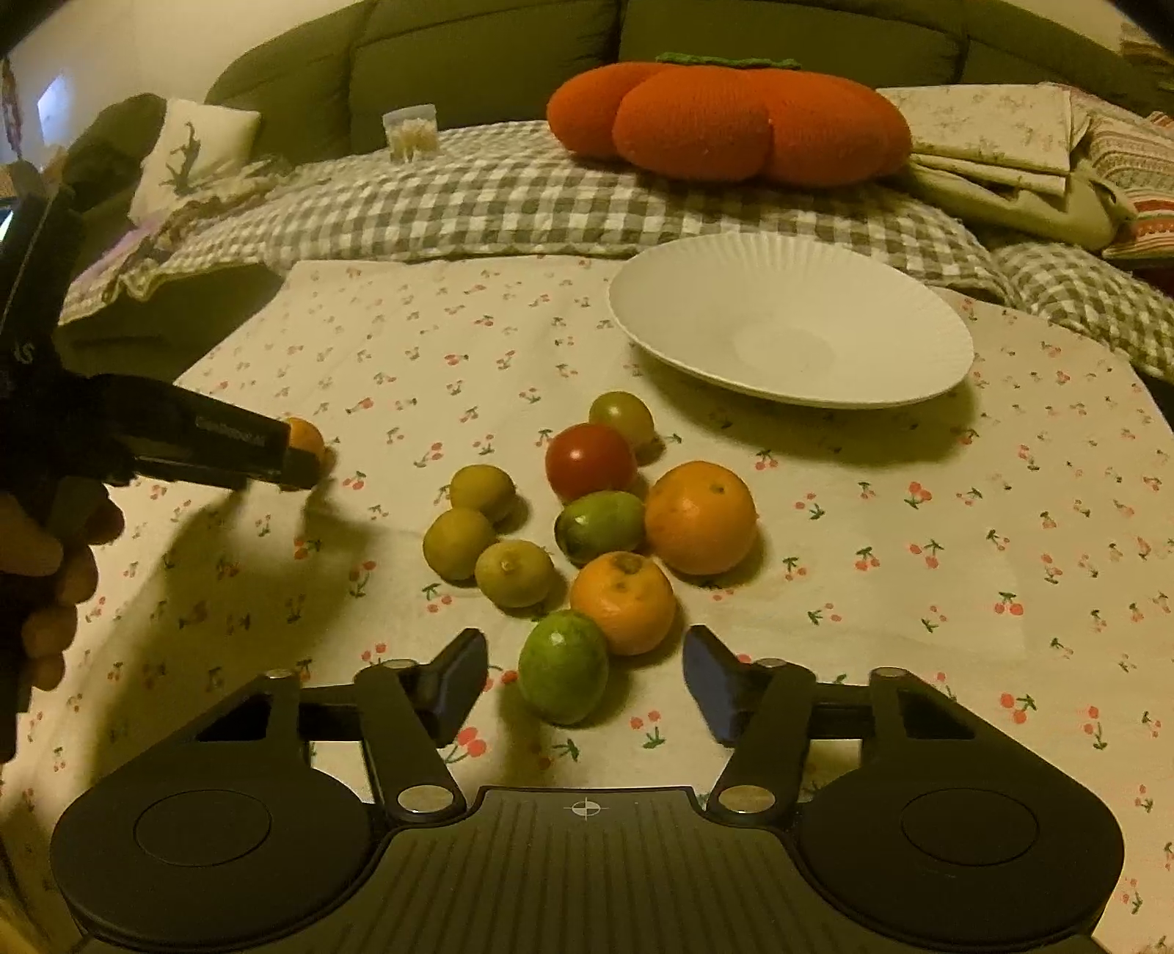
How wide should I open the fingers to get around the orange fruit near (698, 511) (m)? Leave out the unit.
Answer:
0.040
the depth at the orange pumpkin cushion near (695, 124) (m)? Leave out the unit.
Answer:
0.341
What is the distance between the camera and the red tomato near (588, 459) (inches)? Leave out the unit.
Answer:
8.6
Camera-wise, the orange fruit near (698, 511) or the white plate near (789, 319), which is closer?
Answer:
orange fruit
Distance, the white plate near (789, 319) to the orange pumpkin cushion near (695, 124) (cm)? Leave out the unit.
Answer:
18.0
